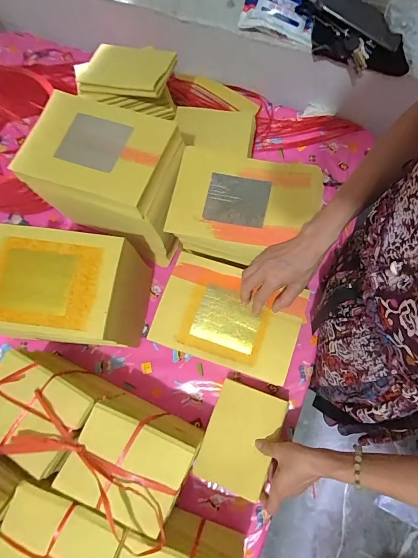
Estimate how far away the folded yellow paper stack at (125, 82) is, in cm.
65.0
